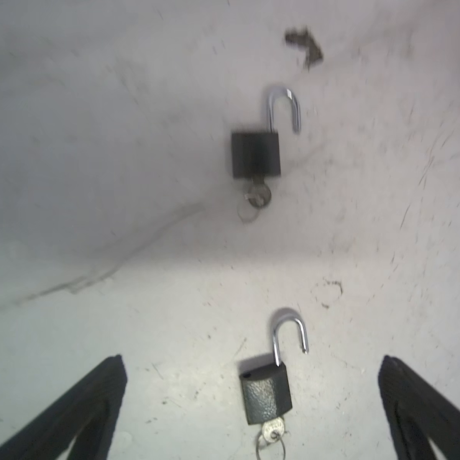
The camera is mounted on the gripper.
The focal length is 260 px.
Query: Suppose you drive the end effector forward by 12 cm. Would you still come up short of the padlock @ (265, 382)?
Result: no
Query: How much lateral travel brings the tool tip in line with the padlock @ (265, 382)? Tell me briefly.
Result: Approximately 0.9 cm to the right.
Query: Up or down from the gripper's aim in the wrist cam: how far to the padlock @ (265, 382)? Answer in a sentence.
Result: You need 8.0 cm down.
